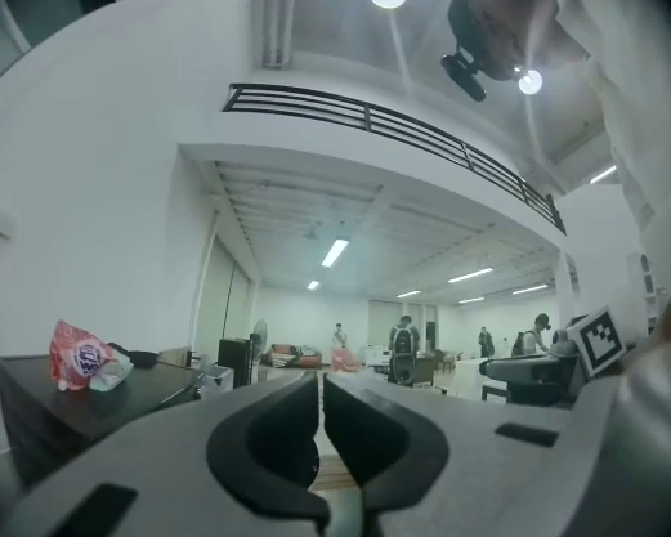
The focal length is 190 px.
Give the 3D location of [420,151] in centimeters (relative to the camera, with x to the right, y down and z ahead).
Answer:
(89.8, -122.3, 177.9)

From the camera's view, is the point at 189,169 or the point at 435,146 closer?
the point at 189,169

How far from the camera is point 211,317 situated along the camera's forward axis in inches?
112.96

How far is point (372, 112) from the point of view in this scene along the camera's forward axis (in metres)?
2.086

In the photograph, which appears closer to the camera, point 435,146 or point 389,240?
point 435,146

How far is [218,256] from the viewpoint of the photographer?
2.986 m

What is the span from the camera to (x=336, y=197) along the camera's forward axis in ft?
7.819

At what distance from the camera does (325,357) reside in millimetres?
6305

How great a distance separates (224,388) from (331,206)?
251.3cm

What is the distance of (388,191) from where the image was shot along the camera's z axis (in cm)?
201.3

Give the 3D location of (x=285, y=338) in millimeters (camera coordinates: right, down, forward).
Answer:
(-1697, 2379, 6171)

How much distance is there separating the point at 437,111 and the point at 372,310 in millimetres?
5995

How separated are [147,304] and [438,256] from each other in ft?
15.378

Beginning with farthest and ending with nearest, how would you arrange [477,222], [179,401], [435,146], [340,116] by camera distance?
1. [477,222]
2. [435,146]
3. [340,116]
4. [179,401]

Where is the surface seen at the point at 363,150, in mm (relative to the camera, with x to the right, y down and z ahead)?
(262, -1053, 1569)

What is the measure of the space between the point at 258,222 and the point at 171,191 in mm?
1767

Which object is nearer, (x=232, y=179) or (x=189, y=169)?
(x=189, y=169)

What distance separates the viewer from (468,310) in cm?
669.4

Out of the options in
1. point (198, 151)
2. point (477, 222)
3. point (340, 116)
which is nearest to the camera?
point (198, 151)

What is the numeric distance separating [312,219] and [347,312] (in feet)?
14.783

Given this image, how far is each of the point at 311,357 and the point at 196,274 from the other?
17.230 feet

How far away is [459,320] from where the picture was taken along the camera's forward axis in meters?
6.663

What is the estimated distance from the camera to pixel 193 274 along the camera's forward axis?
6.201 ft
